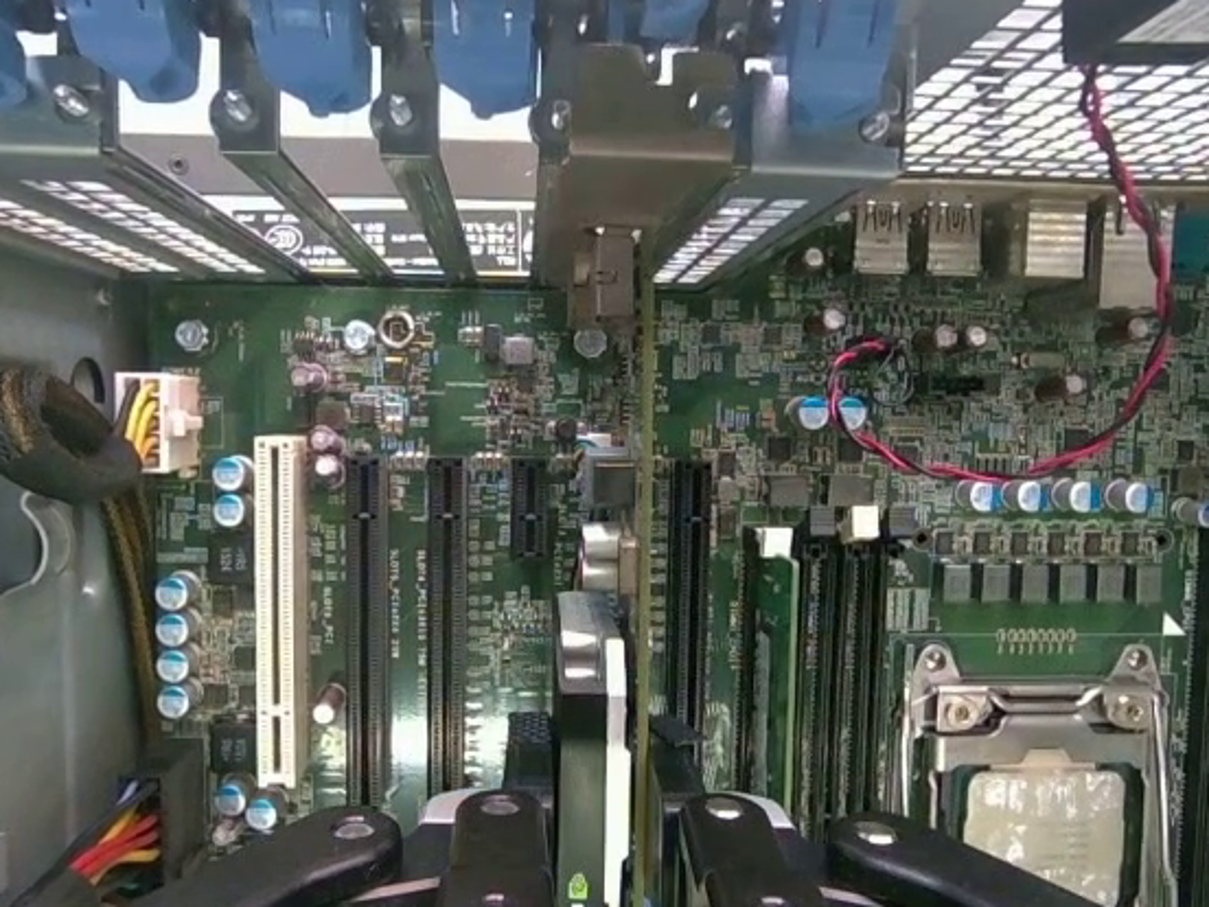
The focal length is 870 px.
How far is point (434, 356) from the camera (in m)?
0.219
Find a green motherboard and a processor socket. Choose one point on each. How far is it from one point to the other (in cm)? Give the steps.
Green motherboard: at (907, 502), depth ≈ 22.5 cm
Processor socket: at (1039, 789), depth ≈ 22.5 cm
Offset across the image ≈ 8.3 cm
Depth offset = 22.5 - 22.5 = 0.0 cm
Distance = sqrt(offset across the image^2 + depth offset^2) = sqrt(8.3^2 + 0.0^2) = 8.3 cm
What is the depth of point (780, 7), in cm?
10.2
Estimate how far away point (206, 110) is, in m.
0.109
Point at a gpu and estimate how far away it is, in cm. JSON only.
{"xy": [599, 745], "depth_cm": 12.8}
